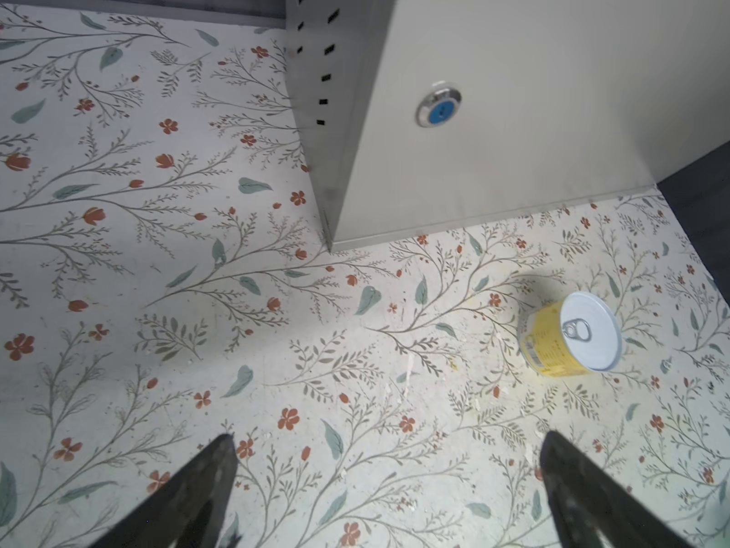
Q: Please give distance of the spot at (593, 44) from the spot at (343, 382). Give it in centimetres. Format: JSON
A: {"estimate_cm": 28.3}
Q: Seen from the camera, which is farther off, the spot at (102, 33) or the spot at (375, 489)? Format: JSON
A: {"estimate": "spot at (102, 33)"}
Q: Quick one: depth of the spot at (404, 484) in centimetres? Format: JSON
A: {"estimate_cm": 26.4}
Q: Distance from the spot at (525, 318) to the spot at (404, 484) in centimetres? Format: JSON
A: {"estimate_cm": 20.4}
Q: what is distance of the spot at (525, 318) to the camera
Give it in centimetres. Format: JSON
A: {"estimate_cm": 33.5}
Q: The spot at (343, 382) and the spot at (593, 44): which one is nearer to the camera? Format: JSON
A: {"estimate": "spot at (593, 44)"}
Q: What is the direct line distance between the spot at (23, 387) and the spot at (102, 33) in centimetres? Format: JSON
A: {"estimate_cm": 32.9}
